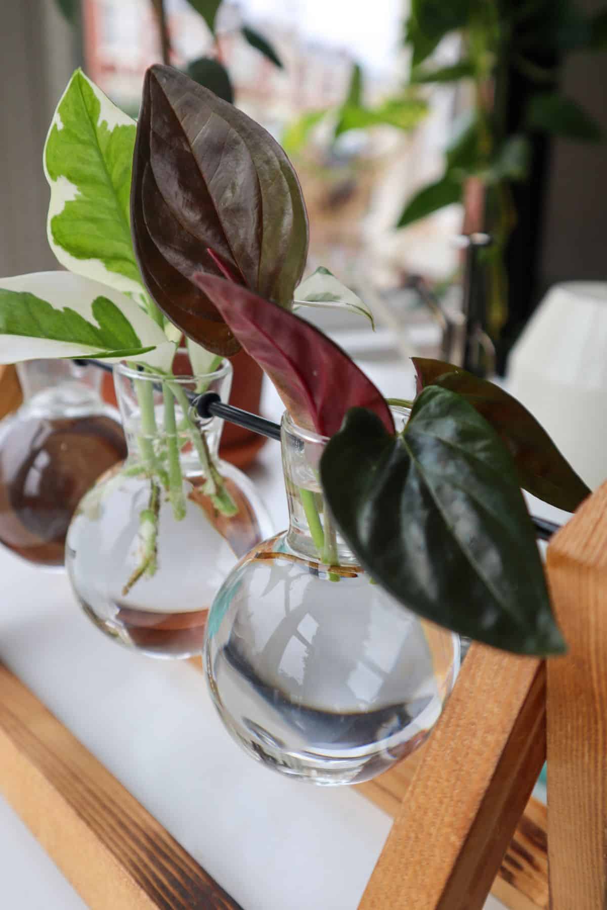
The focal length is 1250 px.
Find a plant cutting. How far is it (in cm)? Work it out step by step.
Location: (313, 380)
Edges: (144, 85), (545, 653)
Size in the image = √((545 - 144)² + (653 - 85)²) = 695 px
Physical size ≈ 15.0 cm
Depth = focal length × physical size / size in the image = 1250 × 15.0 / 695 = 27.0 cm
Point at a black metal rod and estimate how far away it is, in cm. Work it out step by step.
Location: (270, 430)
Edges: (74, 361), (558, 529)
Size in the image = √((558 - 74)² + (529 - 361)²) = 512 px
Physical size ≈ 14.5 cm
Depth = focal length × physical size / size in the image = 1250 × 14.5 / 512 = 35.4 cm
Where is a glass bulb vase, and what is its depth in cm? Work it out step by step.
Location: (322, 646)
Edges: (284, 417), (360, 780)
Size in the image = √((360 - 284)² + (780 - 417)²) = 371 px
Physical size ≈ 9.3 cm
Depth = focal length × physical size / size in the image = 1250 × 9.3 / 371 = 31.3 cm
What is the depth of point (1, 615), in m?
0.486
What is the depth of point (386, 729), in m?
0.315
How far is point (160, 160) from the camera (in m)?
0.290
